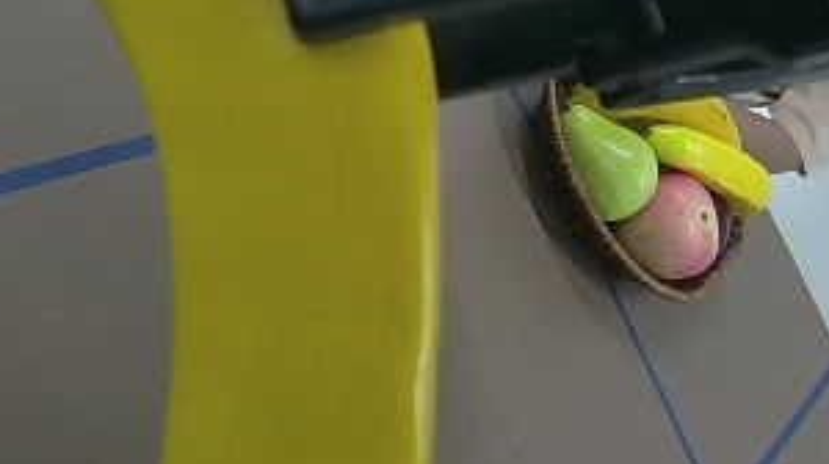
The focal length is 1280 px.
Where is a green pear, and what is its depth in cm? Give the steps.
Location: (617, 164)
Edges: (587, 108), (637, 207)
Size in the image = sqrt((637 - 587)^2 + (207 - 108)^2) = 111 px
Physical size: about 8.2 cm
Depth = focal length * physical size / size in the image = 1280 * 8.2 / 111 = 94.6 cm
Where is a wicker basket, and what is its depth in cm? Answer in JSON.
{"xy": [587, 222], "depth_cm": 96.5}
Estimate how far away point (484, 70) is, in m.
0.201
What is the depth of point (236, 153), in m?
0.161
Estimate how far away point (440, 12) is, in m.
0.154
